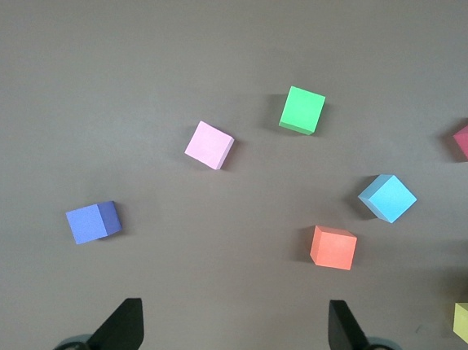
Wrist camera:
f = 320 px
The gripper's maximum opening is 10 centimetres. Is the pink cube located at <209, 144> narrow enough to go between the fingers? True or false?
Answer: True.
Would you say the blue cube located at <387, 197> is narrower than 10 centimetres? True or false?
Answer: True.
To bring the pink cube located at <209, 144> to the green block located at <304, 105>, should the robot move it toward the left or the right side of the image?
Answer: Right.
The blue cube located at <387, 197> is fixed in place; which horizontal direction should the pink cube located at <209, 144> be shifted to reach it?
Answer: Right.
